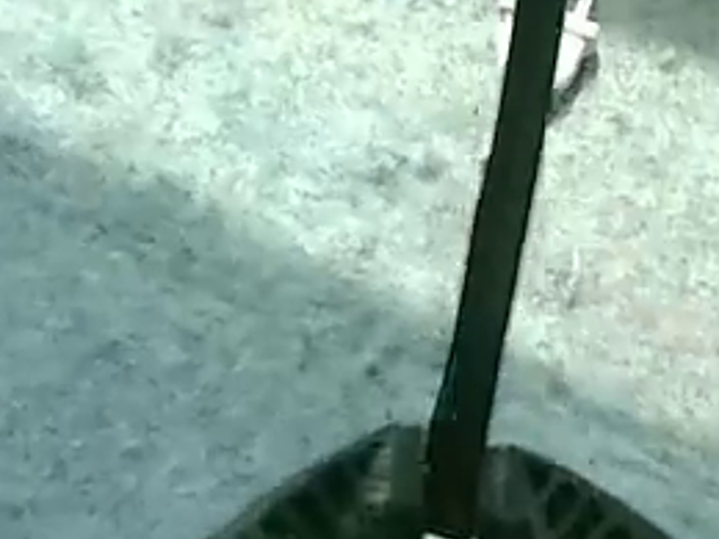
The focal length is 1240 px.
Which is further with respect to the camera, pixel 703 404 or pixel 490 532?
pixel 703 404

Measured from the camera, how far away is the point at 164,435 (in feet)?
0.93

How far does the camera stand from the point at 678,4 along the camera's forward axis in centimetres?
29.1

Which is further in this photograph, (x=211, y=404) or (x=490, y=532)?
(x=211, y=404)

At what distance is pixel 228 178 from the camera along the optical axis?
0.30 meters

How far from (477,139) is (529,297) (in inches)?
1.56

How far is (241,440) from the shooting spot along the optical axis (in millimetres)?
282

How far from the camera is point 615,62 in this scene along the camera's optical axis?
29.0 centimetres

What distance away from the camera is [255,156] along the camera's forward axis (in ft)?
0.97

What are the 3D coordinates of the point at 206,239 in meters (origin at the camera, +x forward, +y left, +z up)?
(0.293, 0.035, 0.007)

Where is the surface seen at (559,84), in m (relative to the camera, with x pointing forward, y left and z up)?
(0.284, -0.046, 0.043)

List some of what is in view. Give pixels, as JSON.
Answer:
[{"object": "loose plug", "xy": [571, 37]}, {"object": "black cord", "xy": [529, 78]}]

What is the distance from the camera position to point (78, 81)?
30.5 centimetres

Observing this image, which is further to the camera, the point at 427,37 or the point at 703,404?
the point at 427,37

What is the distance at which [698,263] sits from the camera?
0.28m

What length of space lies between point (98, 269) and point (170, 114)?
0.04m

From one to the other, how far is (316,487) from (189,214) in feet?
0.60

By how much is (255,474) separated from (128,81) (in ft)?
0.32
